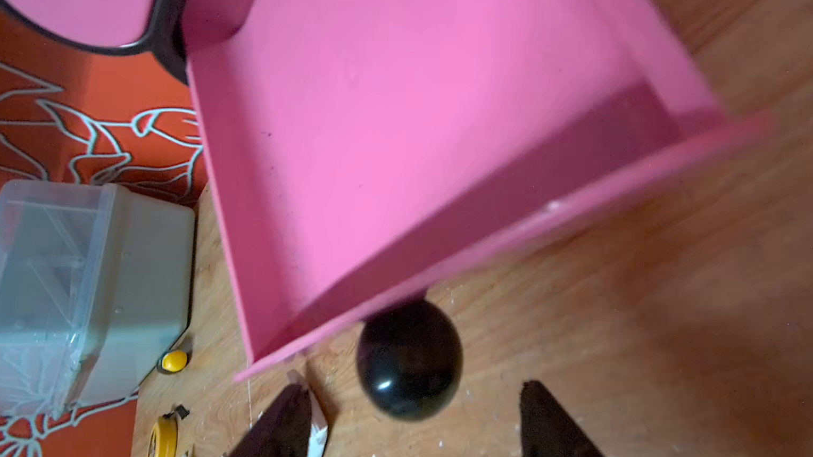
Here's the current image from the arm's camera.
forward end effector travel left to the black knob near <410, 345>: 0.9 centimetres
